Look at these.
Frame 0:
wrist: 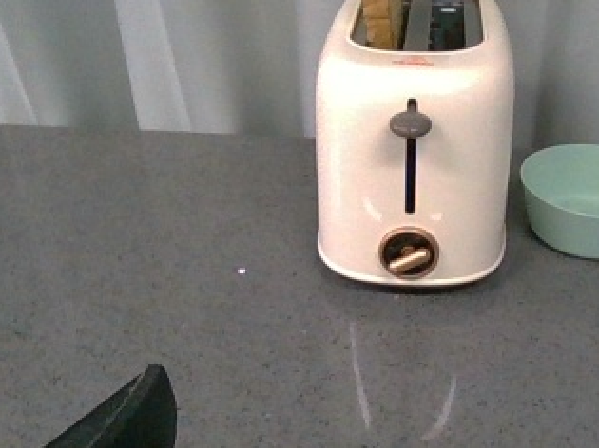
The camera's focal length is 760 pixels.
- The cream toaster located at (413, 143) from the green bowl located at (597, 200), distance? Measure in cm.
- About 25.0 cm, straight-line.
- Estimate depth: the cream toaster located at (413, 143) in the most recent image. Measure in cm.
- It's about 45.2 cm away.
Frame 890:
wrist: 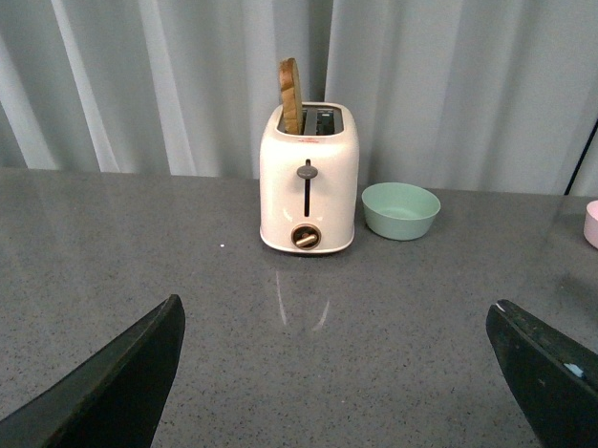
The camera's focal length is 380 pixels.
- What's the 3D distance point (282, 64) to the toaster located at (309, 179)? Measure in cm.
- About 16.7 cm.
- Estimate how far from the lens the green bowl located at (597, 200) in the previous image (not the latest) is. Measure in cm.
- It's about 61.9 cm away.
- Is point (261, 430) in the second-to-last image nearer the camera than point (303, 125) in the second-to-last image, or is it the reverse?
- It's point (261, 430) in the second-to-last image.
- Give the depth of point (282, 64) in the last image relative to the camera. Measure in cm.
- About 50.4 cm.
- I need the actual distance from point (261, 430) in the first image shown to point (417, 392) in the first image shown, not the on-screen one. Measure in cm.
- It's about 9.3 cm.
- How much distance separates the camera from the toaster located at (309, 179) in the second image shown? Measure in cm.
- Close to 45.7 cm.
